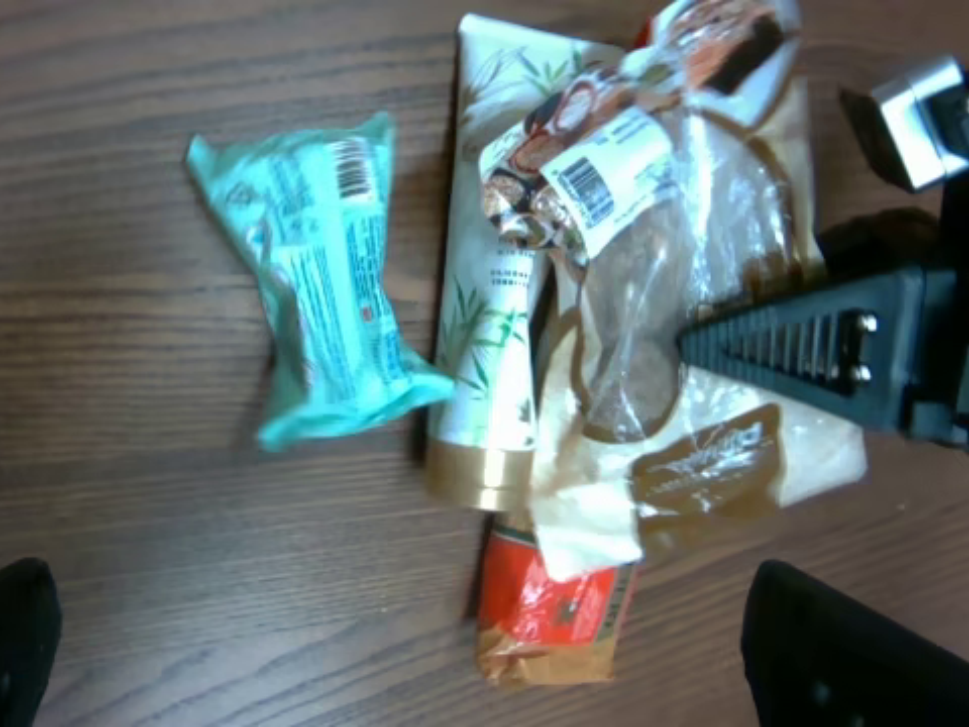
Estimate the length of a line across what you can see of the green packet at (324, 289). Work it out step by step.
Actual size ≈ 12.0 cm
Opposite edges: (288, 133), (357, 430)
Apparent size = √((357 - 288)² + (430 - 133)²) = 305 px
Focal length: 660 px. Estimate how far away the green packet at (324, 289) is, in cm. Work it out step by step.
Distance from the camera = focal length · actual size / apparent size = 660 · 12.0 / 305 = 26.0 cm
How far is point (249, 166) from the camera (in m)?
0.25
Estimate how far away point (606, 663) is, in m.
0.34
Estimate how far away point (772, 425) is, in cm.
30.5
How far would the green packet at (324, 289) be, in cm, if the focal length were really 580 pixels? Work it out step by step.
Distance from the camera = focal length · actual size / apparent size = 580 · 12.0 / 305 = 22.8 cm
